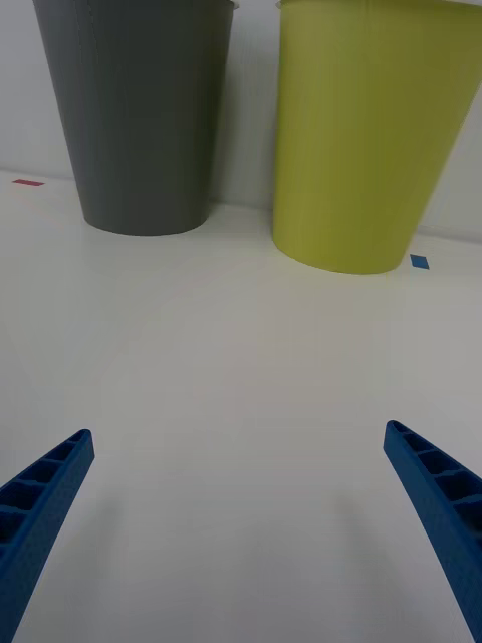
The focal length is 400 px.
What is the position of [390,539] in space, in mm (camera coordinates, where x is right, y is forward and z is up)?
(70, 182, -101)

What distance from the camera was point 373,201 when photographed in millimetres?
369

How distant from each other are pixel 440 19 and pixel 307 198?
6.42 inches

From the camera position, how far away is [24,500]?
0.120 metres

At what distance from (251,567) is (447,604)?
3.22 inches

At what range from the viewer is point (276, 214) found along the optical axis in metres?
0.447

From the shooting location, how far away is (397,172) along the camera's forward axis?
1.159 feet

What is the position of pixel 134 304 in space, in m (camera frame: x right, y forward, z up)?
(-0.089, 0.331, 0.015)

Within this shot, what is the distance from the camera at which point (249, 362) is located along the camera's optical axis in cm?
28.1

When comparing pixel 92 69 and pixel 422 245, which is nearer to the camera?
pixel 92 69

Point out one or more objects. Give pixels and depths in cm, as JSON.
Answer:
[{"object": "light green bin", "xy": [372, 131], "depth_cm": 33.3}, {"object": "gray bin", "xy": [141, 111], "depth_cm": 37.5}]

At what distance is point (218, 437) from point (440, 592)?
0.403 ft

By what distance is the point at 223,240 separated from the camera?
0.463 metres

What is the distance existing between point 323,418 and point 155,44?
1.128ft

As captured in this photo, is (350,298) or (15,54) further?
(15,54)

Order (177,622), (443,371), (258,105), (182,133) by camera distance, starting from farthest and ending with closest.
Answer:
(258,105) → (182,133) → (443,371) → (177,622)

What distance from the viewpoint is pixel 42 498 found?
11.1 cm

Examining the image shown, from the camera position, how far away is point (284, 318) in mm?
332
